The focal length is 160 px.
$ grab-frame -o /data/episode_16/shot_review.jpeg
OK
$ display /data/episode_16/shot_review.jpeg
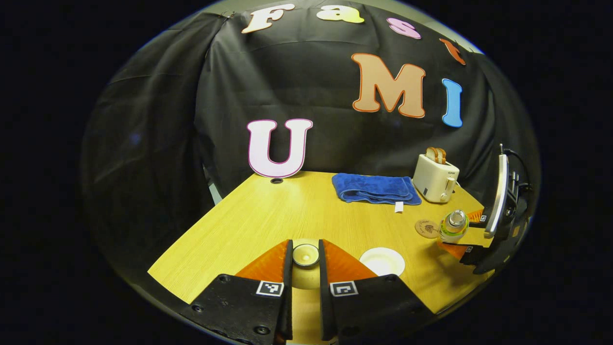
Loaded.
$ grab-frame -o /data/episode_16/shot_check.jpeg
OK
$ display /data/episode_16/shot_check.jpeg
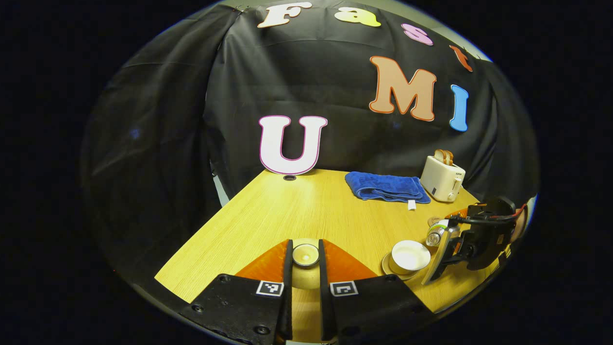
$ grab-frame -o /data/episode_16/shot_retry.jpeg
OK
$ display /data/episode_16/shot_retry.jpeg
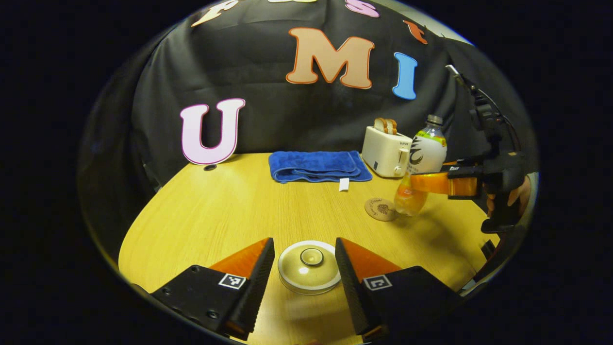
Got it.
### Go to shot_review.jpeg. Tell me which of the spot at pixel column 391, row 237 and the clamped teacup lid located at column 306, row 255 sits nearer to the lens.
The clamped teacup lid located at column 306, row 255

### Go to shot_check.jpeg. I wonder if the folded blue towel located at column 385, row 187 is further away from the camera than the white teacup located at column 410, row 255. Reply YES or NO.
YES

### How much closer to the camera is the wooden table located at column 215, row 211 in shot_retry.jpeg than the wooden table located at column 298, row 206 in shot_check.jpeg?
0.131 metres

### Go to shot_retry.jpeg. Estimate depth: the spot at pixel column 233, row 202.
0.346 metres

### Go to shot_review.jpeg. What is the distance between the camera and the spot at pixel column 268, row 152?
0.711 metres

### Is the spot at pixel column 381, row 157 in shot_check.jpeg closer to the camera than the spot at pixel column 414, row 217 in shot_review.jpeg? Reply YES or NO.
NO

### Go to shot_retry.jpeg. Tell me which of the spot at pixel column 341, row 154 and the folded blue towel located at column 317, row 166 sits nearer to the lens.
The folded blue towel located at column 317, row 166

